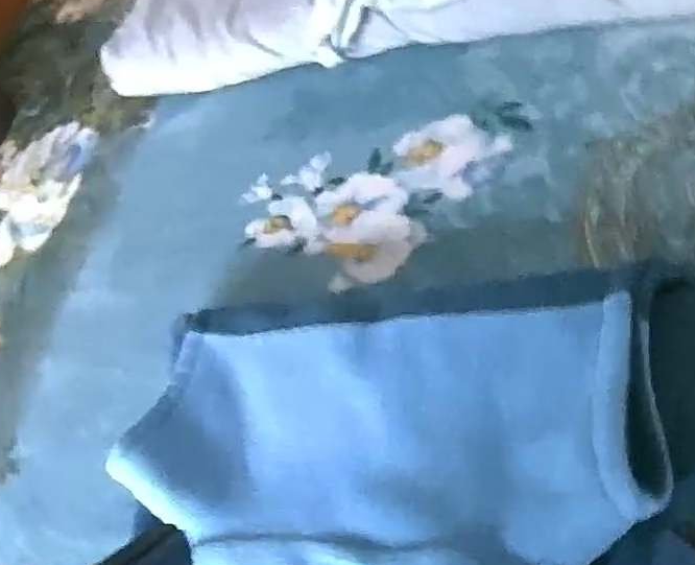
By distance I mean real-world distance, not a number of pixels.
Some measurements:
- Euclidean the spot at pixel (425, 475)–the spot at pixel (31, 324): 51 centimetres.
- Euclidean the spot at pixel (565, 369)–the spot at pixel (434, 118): 27 centimetres.
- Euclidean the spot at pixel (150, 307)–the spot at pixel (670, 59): 46 centimetres.
